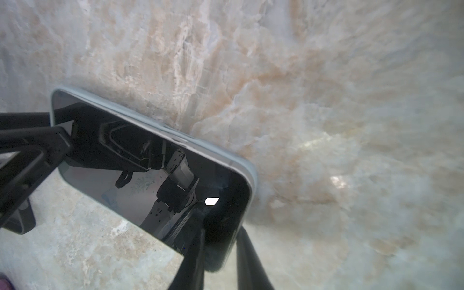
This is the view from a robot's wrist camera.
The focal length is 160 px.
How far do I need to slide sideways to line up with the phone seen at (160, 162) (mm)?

Roughly 33 mm to the left for the phone seen at (160, 162).

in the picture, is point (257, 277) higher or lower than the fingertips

In the picture, point (257, 277) appears lower than the fingertips.

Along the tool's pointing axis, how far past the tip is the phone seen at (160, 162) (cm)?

The phone seen at (160, 162) is 2 cm ahead.

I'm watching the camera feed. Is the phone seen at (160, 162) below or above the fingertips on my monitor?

In the image, the phone seen at (160, 162) is above the fingertips.

